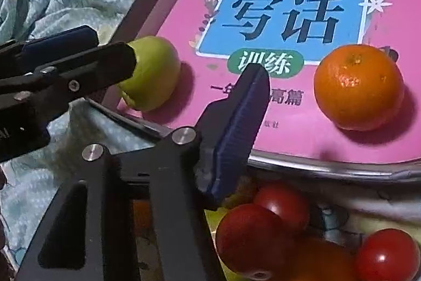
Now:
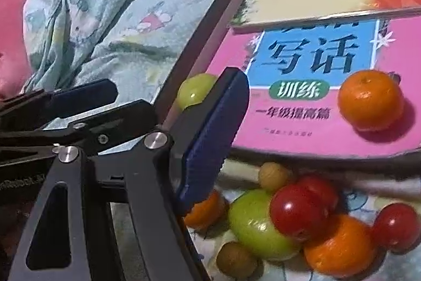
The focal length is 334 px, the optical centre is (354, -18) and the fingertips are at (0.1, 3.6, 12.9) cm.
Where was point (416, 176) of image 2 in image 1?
[417, 197]
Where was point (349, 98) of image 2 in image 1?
[331, 81]
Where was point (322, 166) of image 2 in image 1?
[289, 176]
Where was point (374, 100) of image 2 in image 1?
[364, 87]
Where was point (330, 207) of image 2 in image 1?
[299, 230]
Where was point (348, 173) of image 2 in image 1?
[325, 185]
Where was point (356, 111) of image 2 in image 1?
[339, 103]
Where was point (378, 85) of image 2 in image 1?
[371, 67]
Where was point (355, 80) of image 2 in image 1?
[340, 57]
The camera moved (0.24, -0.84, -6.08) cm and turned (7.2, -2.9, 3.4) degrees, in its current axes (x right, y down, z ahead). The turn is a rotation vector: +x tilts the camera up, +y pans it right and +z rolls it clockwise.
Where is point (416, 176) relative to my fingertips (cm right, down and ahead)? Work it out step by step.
In image 1: (417, 197)
Lens distortion: large, but it mostly cancels out here
Without the rotation = (417, 197) rotated by (-7.2, 2.9, -3.4) degrees = (457, 260)
Shift in y = 260 - 176 = 84 px
Pixels from centre = 260 - (-18) = 278 px
Depth = (focal length * move down - pixels from centre * move ahead) / shift = (334 * (-0.84) - 278 * (-6.08)) / 84 = (-280.56 - (-1690.24)) / 84 = 1409.68 / 84 = 16.8 cm
Right of the camera: about 3.6 cm
Down from the camera: about 11.3 cm
Offset = (right, down, depth) - fingertips = (3.6, 11.3, 16.8) - (0.1, 3.6, 12.9) = (3.5, 7.7, 3.9) cm
Would the fingertips close on that exact spot? no
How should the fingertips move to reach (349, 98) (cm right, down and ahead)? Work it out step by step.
In image 1: (331, 81)
Lens distortion: small
Without the rotation = (331, 81) rotated by (-7.2, 2.9, -3.4) degrees = (355, 129)
Shift in y = 129 - 98 = 31 px
Pixels from centre = 129 - (-18) = 147 px
Depth = (focal length * move down - pixels from centre * move ahead) / shift = (334 * (-0.84) - 147 * (-6.08)) / 31 = (-280.56 - (-893.76)) / 31 = 613.2 / 31 = 19.8 cm
Right of the camera: about -0.3 cm
Down from the camera: about 7.2 cm
Offset = (right, down, depth) - fingertips = (-0.3, 7.2, 19.8) - (0.1, 3.6, 12.9) = (-0.4, 3.6, 6.9) cm
Would the fingertips close on that exact spot? no
